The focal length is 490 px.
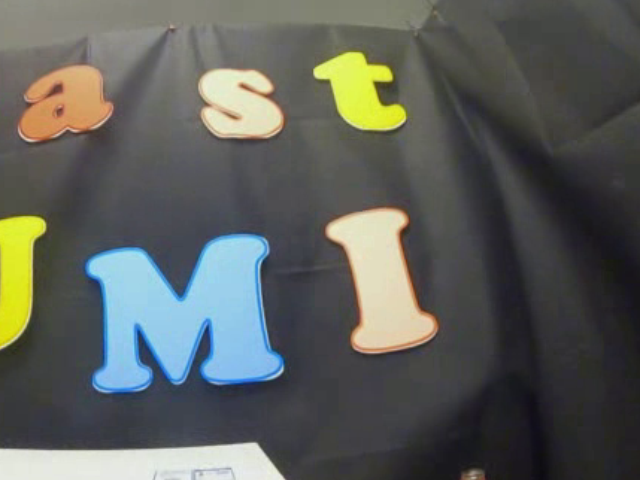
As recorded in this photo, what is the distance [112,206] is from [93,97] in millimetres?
344

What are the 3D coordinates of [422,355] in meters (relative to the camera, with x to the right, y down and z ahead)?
(0.192, 0.220, 0.837)

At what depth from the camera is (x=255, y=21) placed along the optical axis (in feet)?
4.138

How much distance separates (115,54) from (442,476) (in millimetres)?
1278

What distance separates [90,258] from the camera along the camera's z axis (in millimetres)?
842

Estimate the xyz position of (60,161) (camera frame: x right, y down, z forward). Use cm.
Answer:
(-52.9, -20.8, 91.9)

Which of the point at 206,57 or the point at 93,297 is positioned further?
the point at 206,57

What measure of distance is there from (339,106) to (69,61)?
2.218 ft

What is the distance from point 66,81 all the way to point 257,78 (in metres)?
0.459

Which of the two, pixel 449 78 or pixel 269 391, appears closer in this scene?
pixel 269 391

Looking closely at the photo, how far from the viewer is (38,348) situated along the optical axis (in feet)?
2.456

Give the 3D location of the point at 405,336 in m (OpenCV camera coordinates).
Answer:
(0.158, 0.185, 0.853)

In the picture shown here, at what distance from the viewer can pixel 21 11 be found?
6.143 ft

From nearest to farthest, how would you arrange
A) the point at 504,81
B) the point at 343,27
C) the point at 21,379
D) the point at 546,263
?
the point at 21,379, the point at 546,263, the point at 504,81, the point at 343,27

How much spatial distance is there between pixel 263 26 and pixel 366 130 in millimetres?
478

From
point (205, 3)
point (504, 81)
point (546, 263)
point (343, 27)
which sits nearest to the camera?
point (546, 263)

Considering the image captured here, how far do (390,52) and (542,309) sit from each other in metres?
0.854

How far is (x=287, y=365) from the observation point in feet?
2.682

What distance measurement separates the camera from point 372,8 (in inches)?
90.37

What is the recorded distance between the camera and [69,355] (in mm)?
758

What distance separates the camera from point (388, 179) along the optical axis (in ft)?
3.381

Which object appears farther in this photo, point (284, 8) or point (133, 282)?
point (284, 8)

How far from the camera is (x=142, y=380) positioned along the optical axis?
30.22 inches
